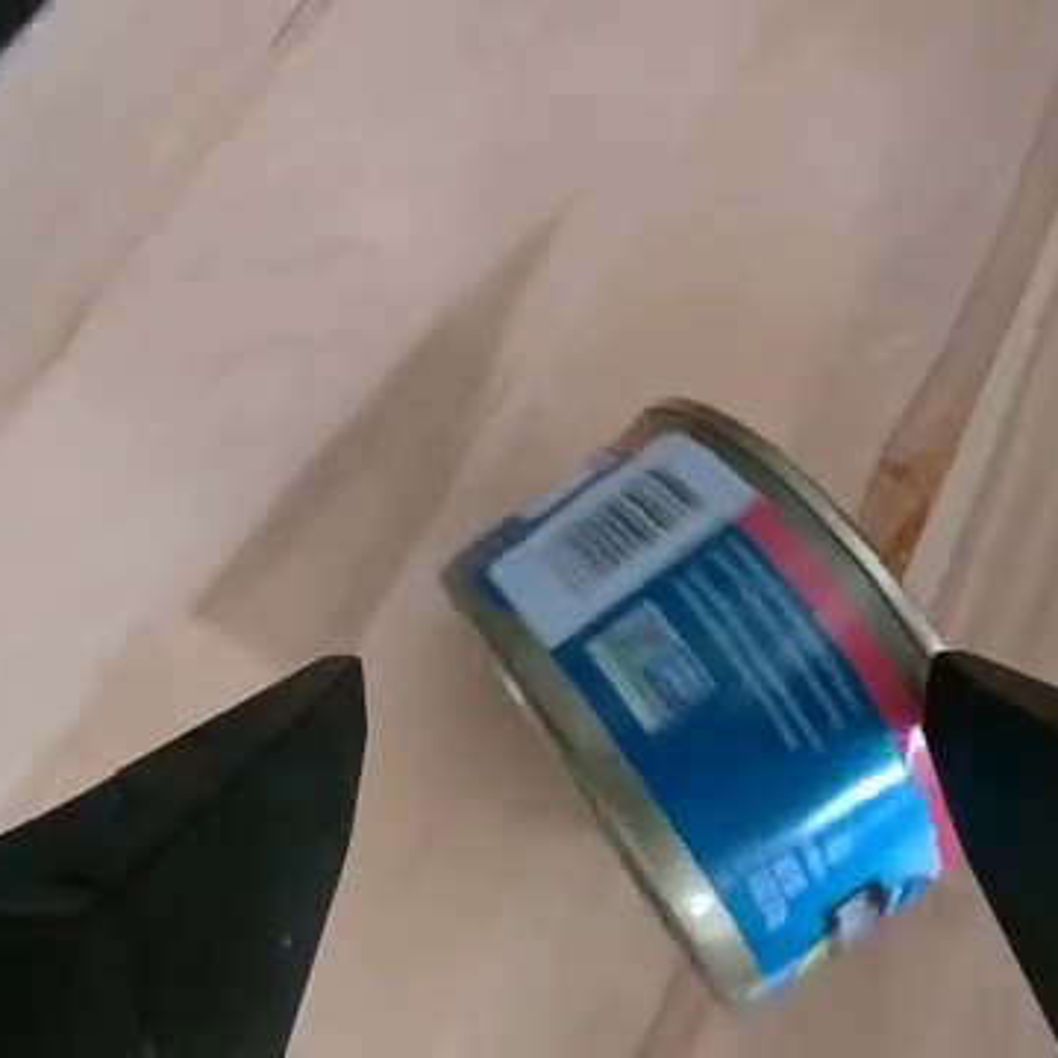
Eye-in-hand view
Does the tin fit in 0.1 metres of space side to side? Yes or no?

Yes

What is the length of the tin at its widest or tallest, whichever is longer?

Approximately 0.067 metres

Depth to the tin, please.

Approximately 0.110 metres

